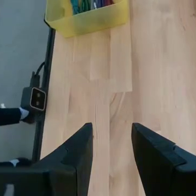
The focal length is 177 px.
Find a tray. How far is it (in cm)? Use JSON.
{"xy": [83, 24], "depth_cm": 40.1}
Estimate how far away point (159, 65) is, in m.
0.347
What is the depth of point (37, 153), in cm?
37.4
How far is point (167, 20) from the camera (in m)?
0.372
